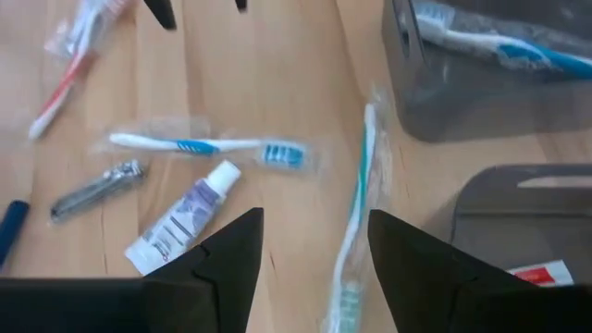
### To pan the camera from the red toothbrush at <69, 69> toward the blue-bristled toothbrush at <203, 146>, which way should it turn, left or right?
right

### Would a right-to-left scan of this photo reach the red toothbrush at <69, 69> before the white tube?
no

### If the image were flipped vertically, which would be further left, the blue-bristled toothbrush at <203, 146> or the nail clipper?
the nail clipper

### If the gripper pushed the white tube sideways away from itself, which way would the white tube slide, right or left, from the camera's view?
left

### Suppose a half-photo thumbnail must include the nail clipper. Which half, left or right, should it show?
left

